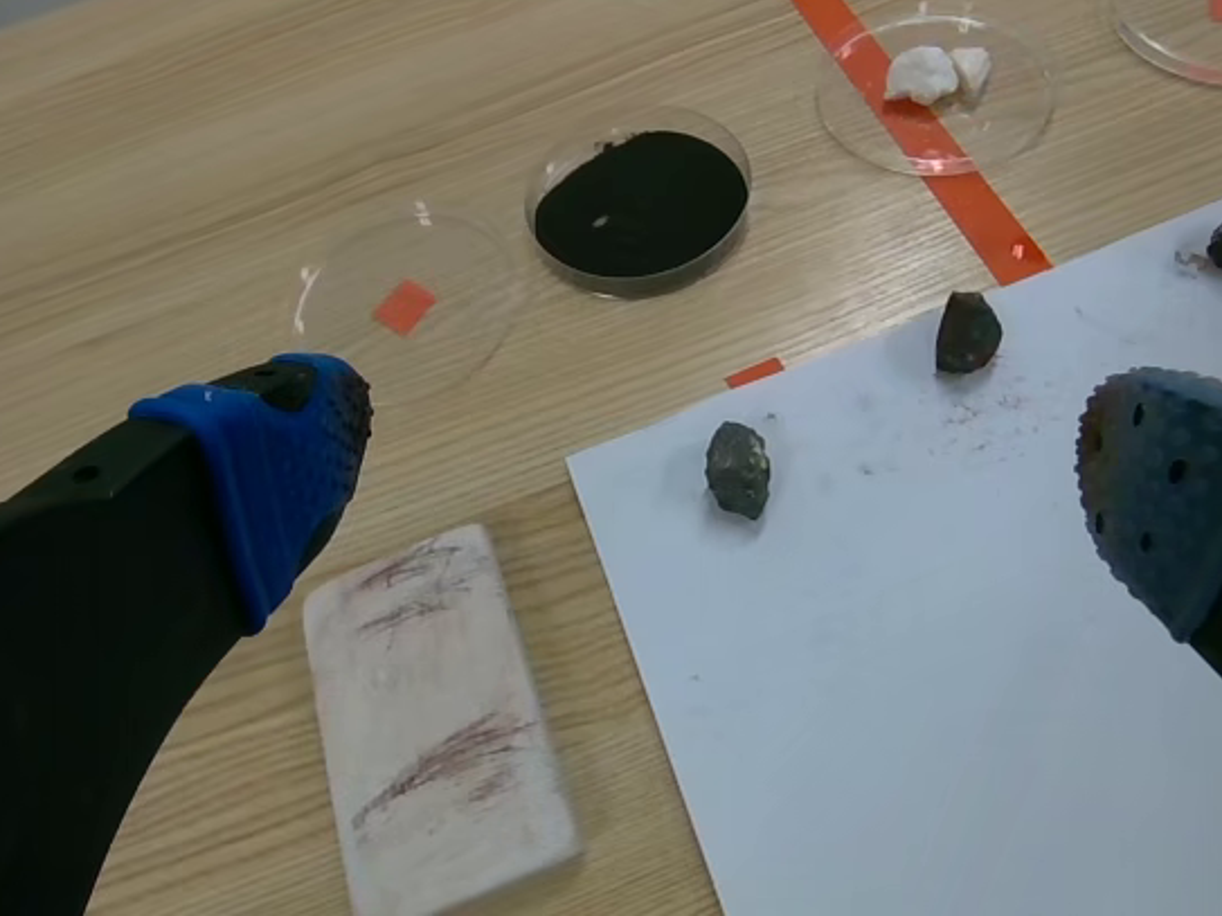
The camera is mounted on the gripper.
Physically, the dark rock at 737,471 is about 2.8 centimeters in length.
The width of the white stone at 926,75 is 2.6 centimeters.
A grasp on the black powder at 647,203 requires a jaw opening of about 7.8 centimeters.
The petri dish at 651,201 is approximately 8.7 centimeters in width.
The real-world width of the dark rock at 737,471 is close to 1.9 centimeters.
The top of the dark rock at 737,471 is 2.0 centimeters above the tabletop.
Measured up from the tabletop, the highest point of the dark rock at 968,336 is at 2.0 centimeters.
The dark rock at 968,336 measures 1.9 centimeters across.
